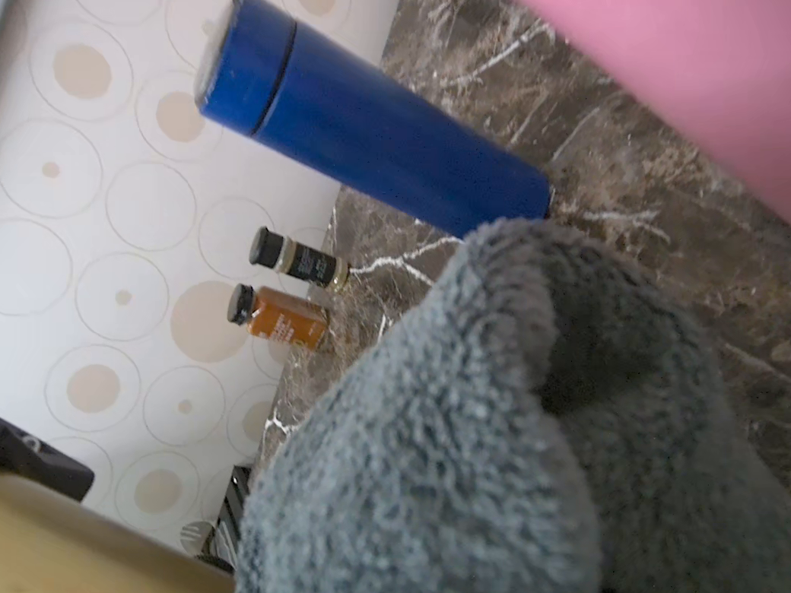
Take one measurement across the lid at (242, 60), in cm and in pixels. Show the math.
True size ≈ 3.7 cm
Edge pixels: (207, 46), (280, 75)
Size in the image = √((280 - 207)² + (75 - 46)²) = 79 px
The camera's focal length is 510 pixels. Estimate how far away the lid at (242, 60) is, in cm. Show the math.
Depth = focal length · true size / size in the image = 510 · 3.7 / 79 = 23.9 cm
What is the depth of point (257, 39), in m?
0.244
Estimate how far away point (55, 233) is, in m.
0.598
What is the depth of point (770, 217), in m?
0.223
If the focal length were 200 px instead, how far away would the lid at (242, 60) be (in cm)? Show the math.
Depth = focal length · true size / size in the image = 200 · 3.7 / 79 = 9.4 cm
